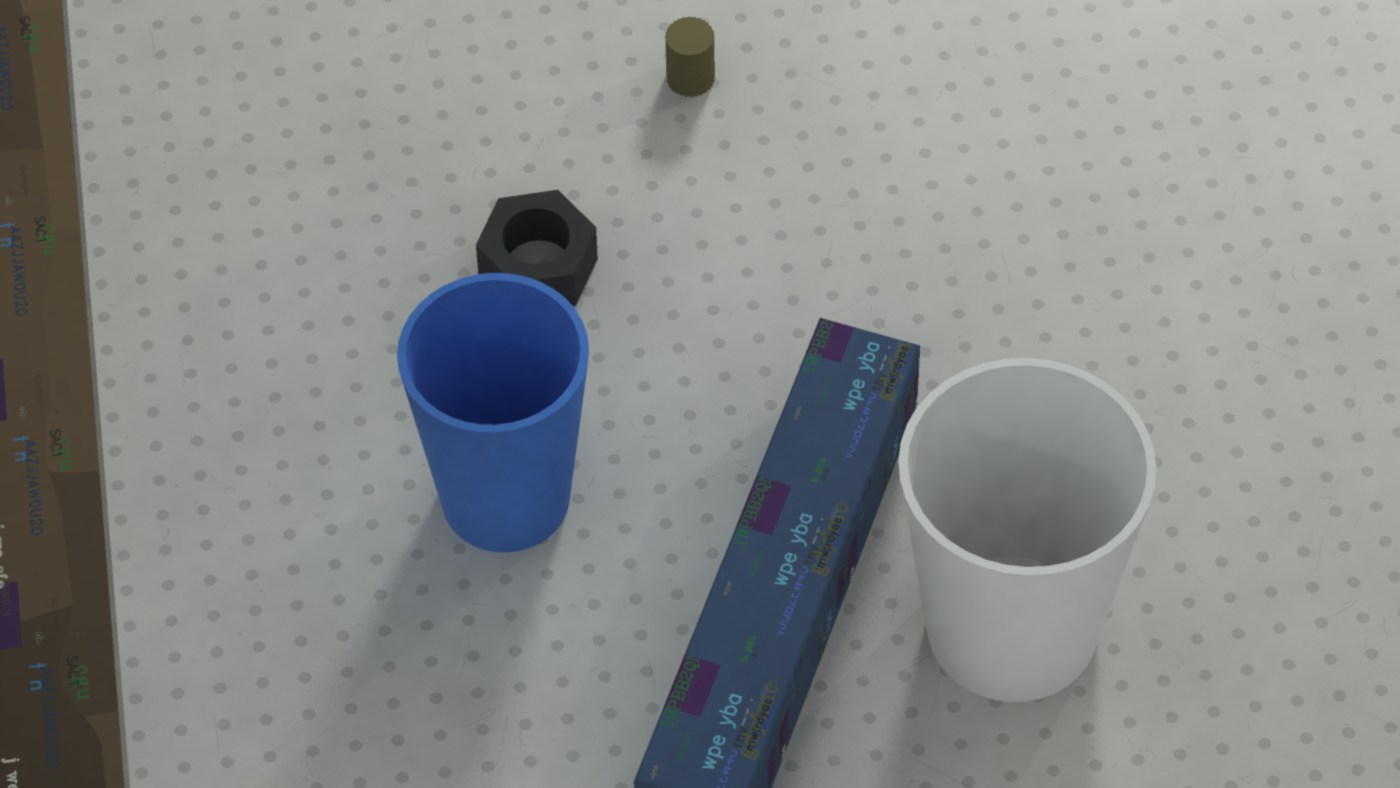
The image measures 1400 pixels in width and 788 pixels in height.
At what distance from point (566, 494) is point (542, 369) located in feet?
0.151

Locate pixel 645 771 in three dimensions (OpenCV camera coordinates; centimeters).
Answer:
(-1.8, 12.5, 151.3)

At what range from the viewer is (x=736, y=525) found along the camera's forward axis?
5.139 feet

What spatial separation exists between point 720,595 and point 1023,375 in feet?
0.420

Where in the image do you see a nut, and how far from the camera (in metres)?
[540, 225], 1.675 metres

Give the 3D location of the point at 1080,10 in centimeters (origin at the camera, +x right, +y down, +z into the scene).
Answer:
(14.5, -14.6, 174.0)

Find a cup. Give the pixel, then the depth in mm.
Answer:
[1022, 503], 1578 mm

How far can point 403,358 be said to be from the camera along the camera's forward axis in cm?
154.3

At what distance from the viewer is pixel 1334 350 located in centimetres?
165.3

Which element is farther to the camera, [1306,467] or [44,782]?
[44,782]

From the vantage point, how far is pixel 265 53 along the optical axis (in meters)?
1.733

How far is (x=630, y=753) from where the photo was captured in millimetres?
1564

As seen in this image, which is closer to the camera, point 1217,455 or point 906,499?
point 906,499

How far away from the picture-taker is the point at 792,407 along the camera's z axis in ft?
5.223

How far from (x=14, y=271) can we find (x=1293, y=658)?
141.2 centimetres

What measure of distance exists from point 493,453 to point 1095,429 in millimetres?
203

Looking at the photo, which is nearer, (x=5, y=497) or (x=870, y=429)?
(x=870, y=429)

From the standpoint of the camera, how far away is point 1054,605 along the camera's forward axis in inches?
59.17

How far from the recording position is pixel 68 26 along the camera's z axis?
174.1 cm
